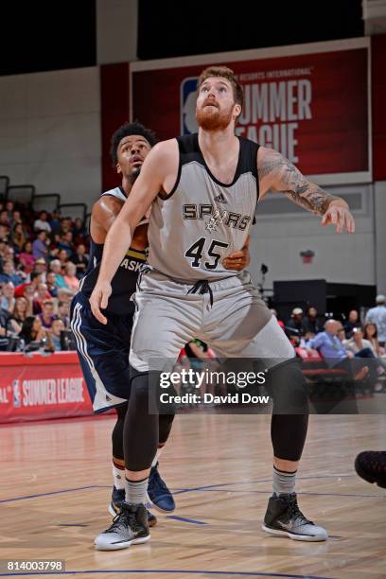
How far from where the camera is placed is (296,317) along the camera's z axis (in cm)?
1728

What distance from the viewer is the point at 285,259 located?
75.3 feet

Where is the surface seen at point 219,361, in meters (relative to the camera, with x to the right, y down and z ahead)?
(0.12, 0.33, 4.66)

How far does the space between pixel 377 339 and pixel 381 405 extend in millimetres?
2602

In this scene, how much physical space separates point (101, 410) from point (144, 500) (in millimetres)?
753

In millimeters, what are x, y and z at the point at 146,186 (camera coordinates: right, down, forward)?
(-193, -423, 4176)

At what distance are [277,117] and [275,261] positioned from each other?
3258mm

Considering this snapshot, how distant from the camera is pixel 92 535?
4512 millimetres

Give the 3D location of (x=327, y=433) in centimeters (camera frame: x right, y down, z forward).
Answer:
(135, 145, 1016)

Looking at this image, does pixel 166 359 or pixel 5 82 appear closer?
pixel 166 359

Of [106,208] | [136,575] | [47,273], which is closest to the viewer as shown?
[136,575]

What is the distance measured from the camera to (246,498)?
5566mm

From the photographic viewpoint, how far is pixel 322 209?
13.8 feet

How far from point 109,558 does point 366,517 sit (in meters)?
1.43

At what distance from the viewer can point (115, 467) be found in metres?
4.88

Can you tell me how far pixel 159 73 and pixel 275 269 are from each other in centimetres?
545

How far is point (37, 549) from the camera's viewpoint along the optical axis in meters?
4.18

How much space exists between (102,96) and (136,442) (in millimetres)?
21134

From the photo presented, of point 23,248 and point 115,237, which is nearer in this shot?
point 115,237

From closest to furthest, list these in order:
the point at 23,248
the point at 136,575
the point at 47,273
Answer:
the point at 136,575, the point at 47,273, the point at 23,248

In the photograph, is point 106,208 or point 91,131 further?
point 91,131

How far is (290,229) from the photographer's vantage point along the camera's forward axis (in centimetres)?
2297

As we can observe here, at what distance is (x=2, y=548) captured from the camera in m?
4.21
